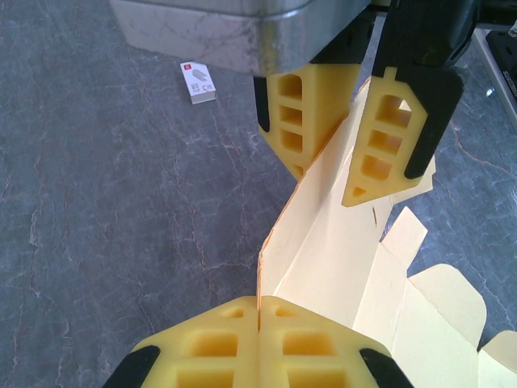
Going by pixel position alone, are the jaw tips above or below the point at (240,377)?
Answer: above
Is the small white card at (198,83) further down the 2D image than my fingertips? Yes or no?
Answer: no
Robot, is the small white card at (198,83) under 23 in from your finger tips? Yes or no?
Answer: yes
